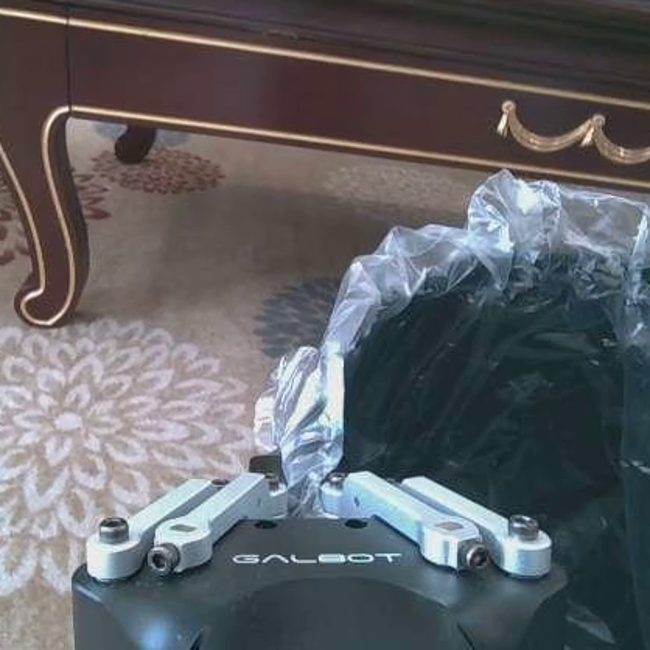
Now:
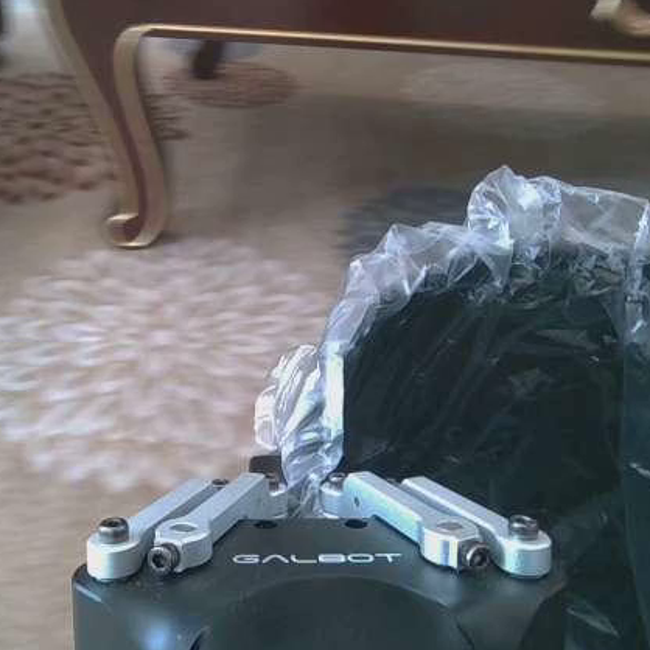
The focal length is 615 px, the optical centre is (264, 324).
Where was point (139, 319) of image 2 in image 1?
[43, 401]
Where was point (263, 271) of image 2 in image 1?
[178, 354]
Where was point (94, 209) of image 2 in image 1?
[4, 284]
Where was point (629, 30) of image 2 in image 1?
[529, 146]
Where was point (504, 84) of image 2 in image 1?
[415, 186]
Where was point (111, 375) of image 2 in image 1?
[7, 462]
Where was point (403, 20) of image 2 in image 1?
[320, 122]
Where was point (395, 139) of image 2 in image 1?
[314, 230]
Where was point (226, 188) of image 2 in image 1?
[145, 270]
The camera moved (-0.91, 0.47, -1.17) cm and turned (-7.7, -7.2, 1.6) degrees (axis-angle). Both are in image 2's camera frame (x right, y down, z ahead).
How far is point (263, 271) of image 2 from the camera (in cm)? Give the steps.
Same point in image 1: (178, 354)
Lens distortion: small
With the camera's turn undone = (178, 354) rotated by (7.7, 7.2, -1.6) degrees = (256, 273)
Parallax in x = 256 - 263 = -7 px, too small to triangulate
Depth by eye ≈ 87.9 cm
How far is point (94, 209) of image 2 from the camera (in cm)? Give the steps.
Same point in image 1: (4, 284)
Lens distortion: small
With the camera's turn undone = (4, 284) rotated by (7.7, 7.2, -1.6) degrees = (85, 209)
Parallax in x = 85 - 94 = -9 px, too small to triangulate
Depth by eye ≈ 98.7 cm
